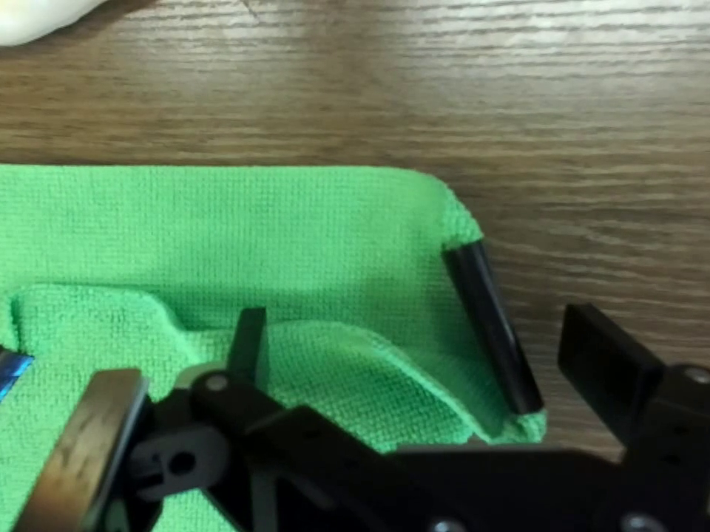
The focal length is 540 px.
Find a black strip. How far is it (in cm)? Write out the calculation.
Location: (495, 326)
Edge pixels: (461, 246), (525, 413)
Span in the image = √((525 - 461)² + (413 - 246)²) = 179 px
Real span ≈ 5.4 cm
Distance from the camera = focal length × real span / span in the image = 540 × 5.4 / 179 = 16.3 cm
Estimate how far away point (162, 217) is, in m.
0.180
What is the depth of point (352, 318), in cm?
17.7
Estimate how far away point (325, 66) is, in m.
0.172
